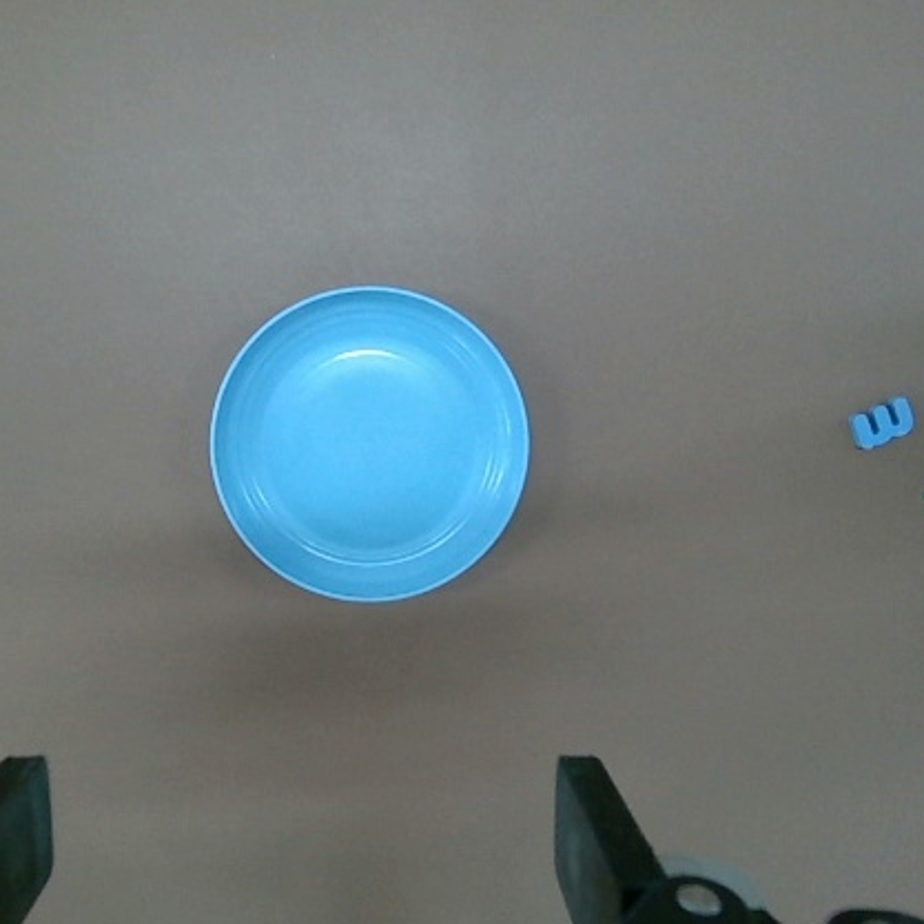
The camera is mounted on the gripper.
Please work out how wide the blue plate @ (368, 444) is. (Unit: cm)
19.7 cm
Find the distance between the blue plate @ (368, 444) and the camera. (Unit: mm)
550 mm
